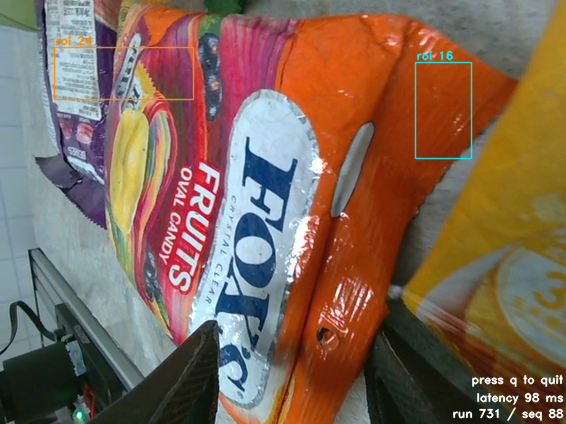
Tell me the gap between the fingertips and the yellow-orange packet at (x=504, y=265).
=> 5.9 centimeters
